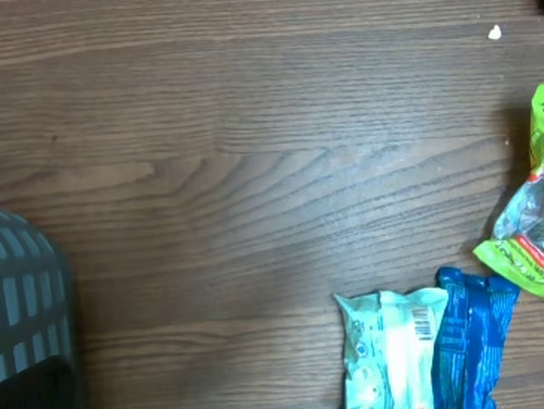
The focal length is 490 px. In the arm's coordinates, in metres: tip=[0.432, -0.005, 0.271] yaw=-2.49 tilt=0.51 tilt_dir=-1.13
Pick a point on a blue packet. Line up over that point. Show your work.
Blue packet: pixel (474, 329)
Going straight down, the gripper lands at: (281, 270)
Gap right in the picture ≈ 0.142 m
Gap up in the picture ≈ -0.042 m
Picture right, in the arm's axes = (cos(yaw), sin(yaw)) = (cos(-2.49), sin(-2.49)) = (-0.795, -0.606)
Picture up, in the arm's axes = (-sin(yaw), cos(yaw)) = (0.606, -0.795)
Move = gap right × picture right + gap up × picture up = 0.142 × (-0.795, -0.606) + (-0.042) × (0.606, -0.795) = (-0.138, -0.053) m
Goal = tip + move = (0.432, -0.005) + (-0.138, -0.053) = (0.294, -0.058) m
Length of the move = √((-0.138)² + (-0.053)²) = 0.148 m
Lined up to begin with (within 0.02 m)? 0.148 ≥ 0.02, so no
